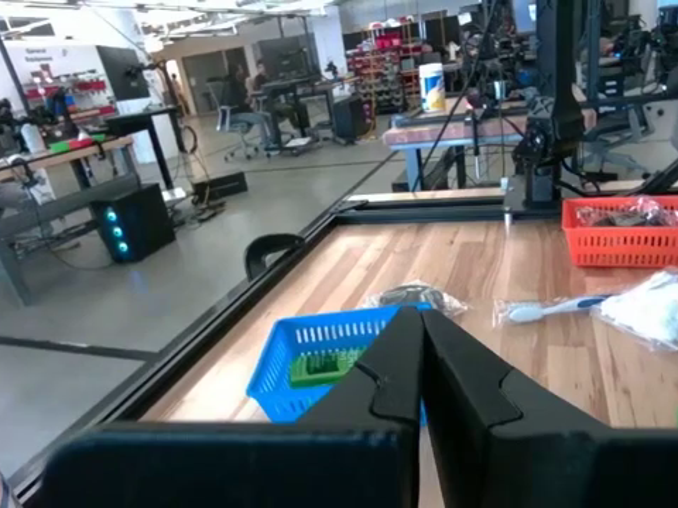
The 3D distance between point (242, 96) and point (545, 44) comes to 16 feet.
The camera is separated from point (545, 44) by 2 feet.
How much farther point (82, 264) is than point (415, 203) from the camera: 9 feet.
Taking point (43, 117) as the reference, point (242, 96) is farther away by 6 feet.
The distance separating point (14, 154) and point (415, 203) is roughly 11 feet.
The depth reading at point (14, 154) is 11 feet.
